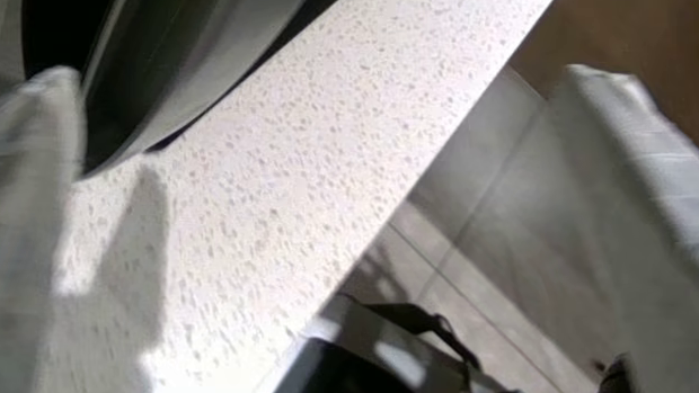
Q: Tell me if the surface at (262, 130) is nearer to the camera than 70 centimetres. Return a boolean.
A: True
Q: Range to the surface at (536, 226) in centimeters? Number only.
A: 154.7
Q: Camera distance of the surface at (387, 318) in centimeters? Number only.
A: 108.9
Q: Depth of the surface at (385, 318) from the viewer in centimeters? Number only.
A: 104.1
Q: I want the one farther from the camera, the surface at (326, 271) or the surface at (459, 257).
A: surface at (459, 257)
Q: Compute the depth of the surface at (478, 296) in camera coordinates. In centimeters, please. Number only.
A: 141.0
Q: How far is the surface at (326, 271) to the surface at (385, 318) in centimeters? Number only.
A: 71.2
